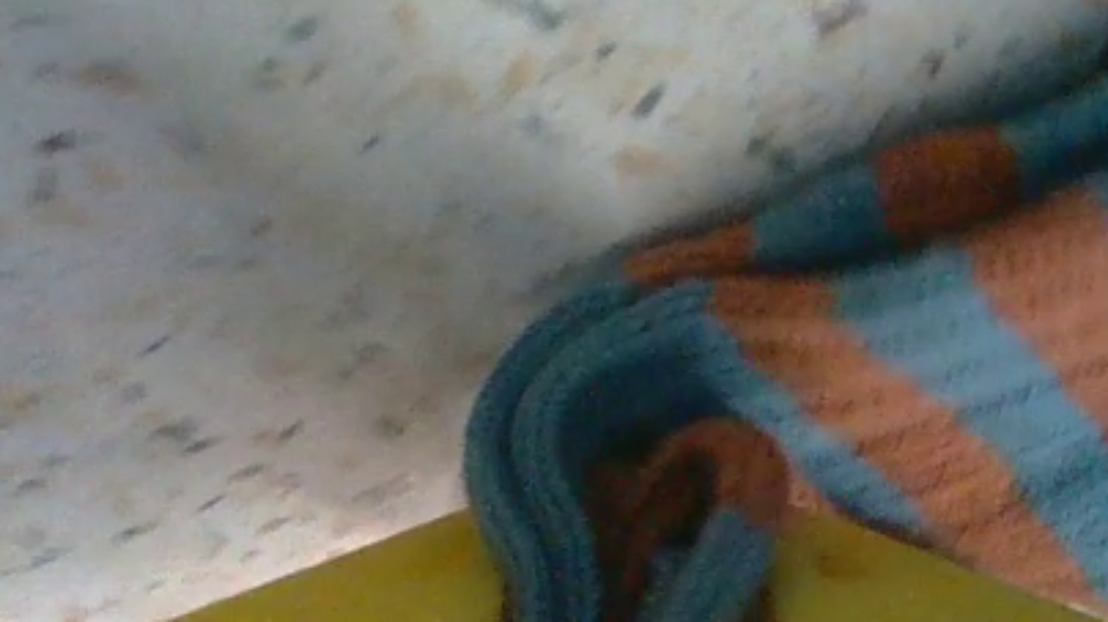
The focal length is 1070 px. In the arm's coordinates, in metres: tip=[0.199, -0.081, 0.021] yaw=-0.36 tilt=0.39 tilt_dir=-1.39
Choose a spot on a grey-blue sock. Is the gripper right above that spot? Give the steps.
Grey-blue sock: at (1035, 313)
Where the gripper would land: (637, 563)
Offset right in the image ≈ 0.033 m
Offset up in the image ≈ 0.023 m
Image right, in the arm's axes = (cos(yaw), sin(yaw)) = (cos(-0.36), sin(-0.36)) = (0.936, -0.352)
Image up, in the arm's axes = (-sin(yaw), cos(yaw)) = (0.352, 0.936)
Move = offset right × image right + offset up × image up = 0.033 × (0.936, -0.352) + 0.023 × (0.352, 0.936) = (0.039, 0.010) m
New position = tip + move = (0.199, -0.081) + (0.039, 0.010) = (0.238, -0.071) m
Distance to move = √(0.039² + 0.010²) = 0.040 m
Lined up (within 0.02 m)? 0.040 ≥ 0.02, so no
